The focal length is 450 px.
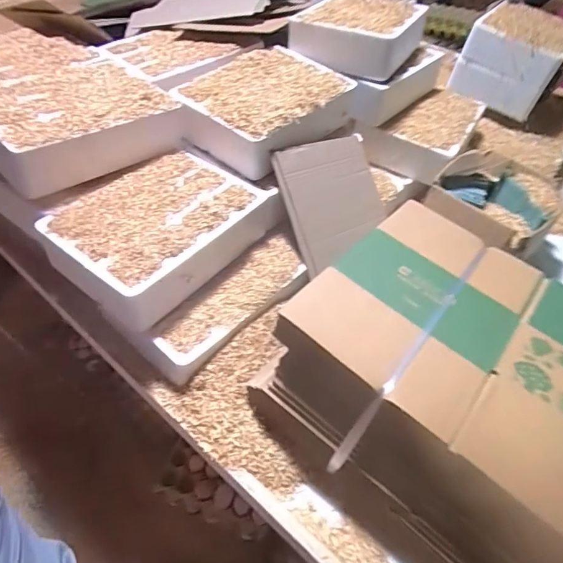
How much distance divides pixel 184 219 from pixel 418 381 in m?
0.346

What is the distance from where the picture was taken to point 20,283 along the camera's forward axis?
151.2 centimetres

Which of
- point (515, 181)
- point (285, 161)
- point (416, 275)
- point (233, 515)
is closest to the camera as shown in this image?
point (416, 275)

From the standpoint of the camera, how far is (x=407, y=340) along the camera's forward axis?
43.5 cm

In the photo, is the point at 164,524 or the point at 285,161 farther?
the point at 164,524

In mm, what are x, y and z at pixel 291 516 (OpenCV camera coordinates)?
(10, 244, 491)

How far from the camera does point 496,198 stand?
2.379 feet

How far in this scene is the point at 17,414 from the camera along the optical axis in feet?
4.367

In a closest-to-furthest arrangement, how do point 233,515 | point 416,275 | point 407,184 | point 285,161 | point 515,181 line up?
point 416,275
point 285,161
point 515,181
point 407,184
point 233,515

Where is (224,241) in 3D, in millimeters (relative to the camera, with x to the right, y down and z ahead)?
(-75, -54, 585)

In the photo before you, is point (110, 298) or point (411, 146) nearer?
point (110, 298)

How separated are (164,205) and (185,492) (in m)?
0.837

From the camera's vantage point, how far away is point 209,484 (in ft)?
3.760

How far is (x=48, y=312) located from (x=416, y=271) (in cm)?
135.9

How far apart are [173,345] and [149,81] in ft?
1.390

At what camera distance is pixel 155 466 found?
1.186 metres

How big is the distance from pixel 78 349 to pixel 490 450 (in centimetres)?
131.7

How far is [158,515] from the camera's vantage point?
1.147 metres

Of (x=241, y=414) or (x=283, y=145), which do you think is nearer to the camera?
(x=241, y=414)

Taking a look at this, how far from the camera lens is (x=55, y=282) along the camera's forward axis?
64.0cm

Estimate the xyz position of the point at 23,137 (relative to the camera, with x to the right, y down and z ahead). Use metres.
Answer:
(-0.309, -0.173, 0.524)

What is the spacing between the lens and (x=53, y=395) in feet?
4.425

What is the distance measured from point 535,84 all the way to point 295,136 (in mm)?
599
